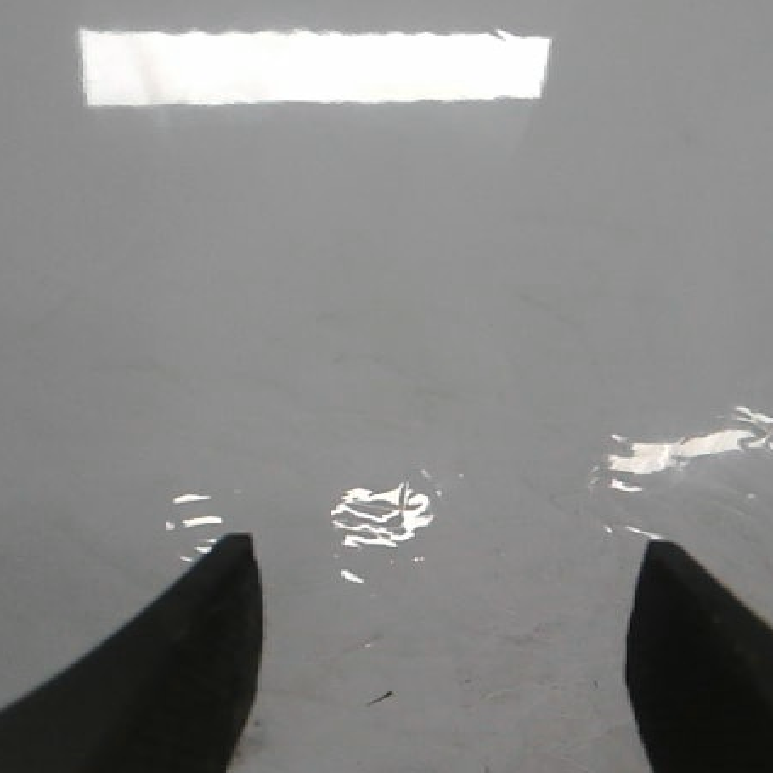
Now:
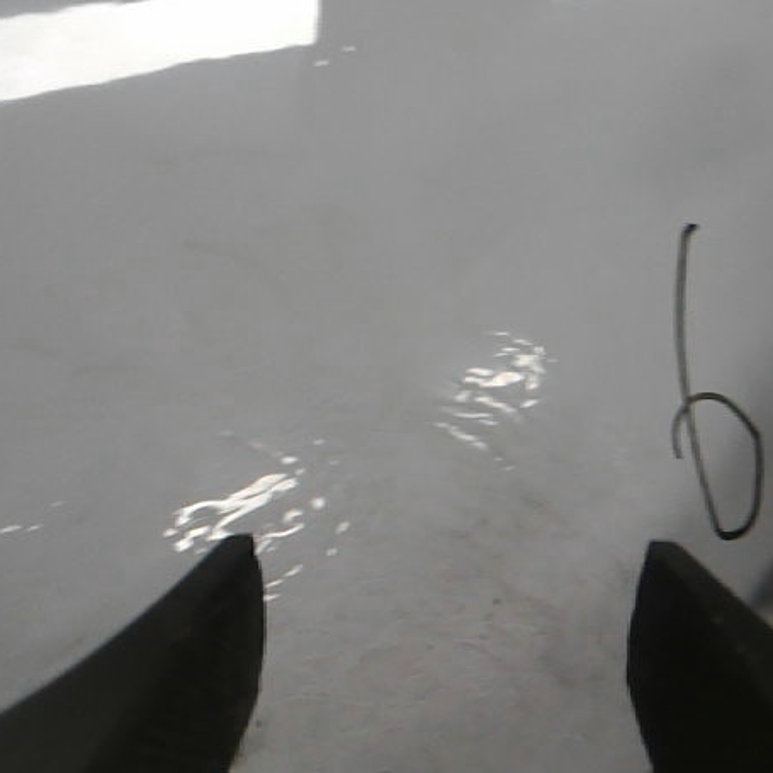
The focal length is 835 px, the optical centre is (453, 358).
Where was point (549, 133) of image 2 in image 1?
out of view
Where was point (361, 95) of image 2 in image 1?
[705, 188]
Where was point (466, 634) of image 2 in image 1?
hidden
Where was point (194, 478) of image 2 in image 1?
[491, 514]
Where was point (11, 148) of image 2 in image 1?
[409, 186]
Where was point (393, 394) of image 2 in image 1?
[678, 480]
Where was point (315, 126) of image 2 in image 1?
[658, 209]
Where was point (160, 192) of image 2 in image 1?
[517, 247]
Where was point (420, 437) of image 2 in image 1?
[696, 528]
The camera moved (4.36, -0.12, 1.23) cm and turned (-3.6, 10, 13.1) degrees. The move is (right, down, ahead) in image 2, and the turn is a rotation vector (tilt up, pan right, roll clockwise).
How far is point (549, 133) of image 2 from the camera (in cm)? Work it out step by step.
In image 1: out of view, so can't triangulate
Depth by eye ≈ 28.0 cm
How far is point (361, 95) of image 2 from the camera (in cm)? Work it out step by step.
In image 1: (705, 188)
Lens distortion: small
Corrected for the turn = (705, 188) rotated by (3.6, -10, -13.1) degrees = (507, 103)
Disparity in x = 507 − 361 = 146 px
Pixels from centre = 507 − 453 = 54 px
Depth = (focal length × move right − pixels from centre × move ahead) ÷ disparity = (835 × 4.36 − 54 × 1.23) ÷ 146 = (3640.6 − 66.42) ÷ 146 = 3574.18 ÷ 146 = 24.5 cm
